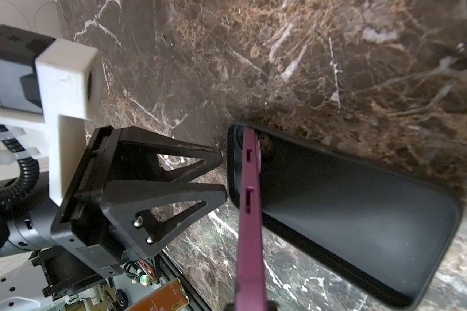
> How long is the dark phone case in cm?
approx. 15.1 cm
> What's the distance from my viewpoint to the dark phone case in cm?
approx. 13.8 cm
